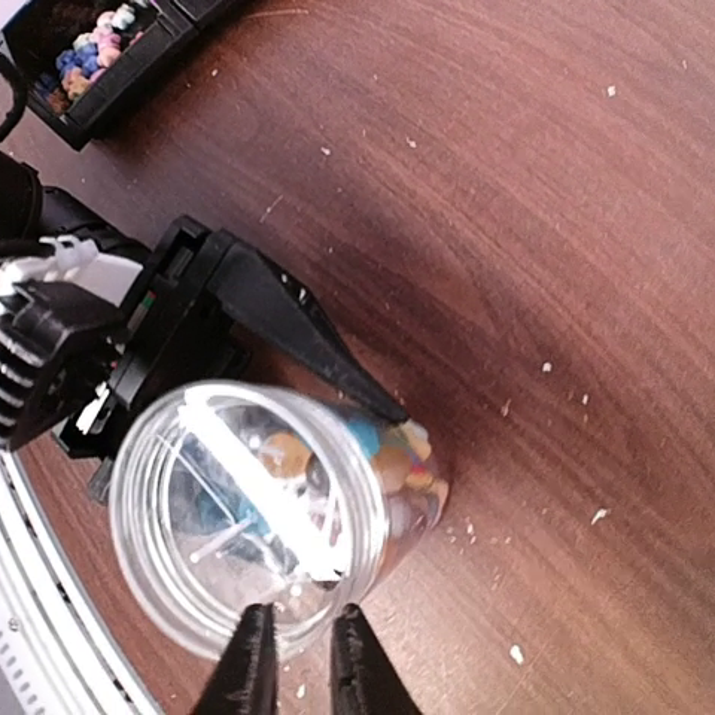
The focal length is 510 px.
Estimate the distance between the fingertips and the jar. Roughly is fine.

4 cm

